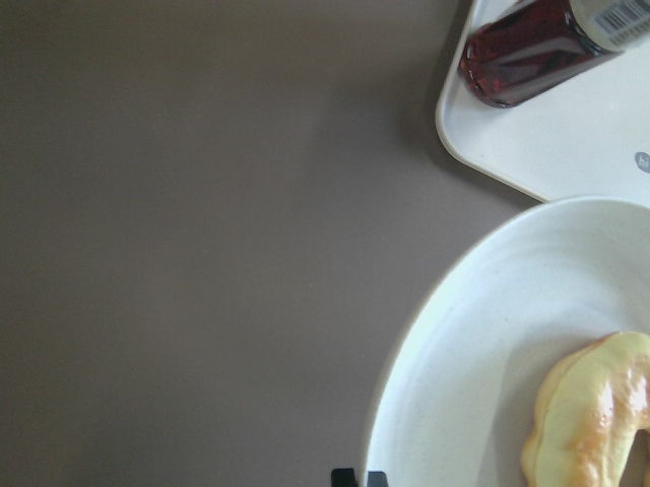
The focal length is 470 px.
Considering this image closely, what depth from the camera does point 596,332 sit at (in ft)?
0.64

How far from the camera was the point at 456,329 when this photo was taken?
0.17 m

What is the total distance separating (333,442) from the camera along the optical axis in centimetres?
30.1

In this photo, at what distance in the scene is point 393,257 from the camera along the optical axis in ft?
1.06

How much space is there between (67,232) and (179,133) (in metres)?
0.09

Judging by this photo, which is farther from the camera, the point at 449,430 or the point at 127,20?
the point at 127,20

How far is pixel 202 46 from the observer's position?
0.961 ft

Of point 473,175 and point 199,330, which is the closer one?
point 199,330

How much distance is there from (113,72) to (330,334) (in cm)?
20.6

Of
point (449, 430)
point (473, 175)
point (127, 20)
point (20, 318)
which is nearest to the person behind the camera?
point (449, 430)

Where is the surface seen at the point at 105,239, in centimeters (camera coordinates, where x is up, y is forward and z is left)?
(0.4, 26.9, 12.5)

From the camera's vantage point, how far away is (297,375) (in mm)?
297

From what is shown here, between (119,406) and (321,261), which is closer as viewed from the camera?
(119,406)

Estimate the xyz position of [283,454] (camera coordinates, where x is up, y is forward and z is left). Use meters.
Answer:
(-0.128, 0.291, 0.026)

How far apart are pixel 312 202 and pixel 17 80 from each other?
0.18 meters

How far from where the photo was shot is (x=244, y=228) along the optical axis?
0.961ft

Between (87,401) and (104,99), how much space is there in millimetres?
171

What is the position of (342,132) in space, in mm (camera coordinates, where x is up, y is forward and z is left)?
(77, 317, -12)

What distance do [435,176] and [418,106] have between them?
5.1 cm

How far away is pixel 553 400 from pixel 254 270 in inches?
7.08

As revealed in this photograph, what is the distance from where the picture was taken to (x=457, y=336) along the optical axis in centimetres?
17.3

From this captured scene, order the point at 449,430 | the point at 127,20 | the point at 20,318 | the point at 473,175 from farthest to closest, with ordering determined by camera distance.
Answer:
1. the point at 473,175
2. the point at 127,20
3. the point at 20,318
4. the point at 449,430

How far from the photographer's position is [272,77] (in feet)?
1.00
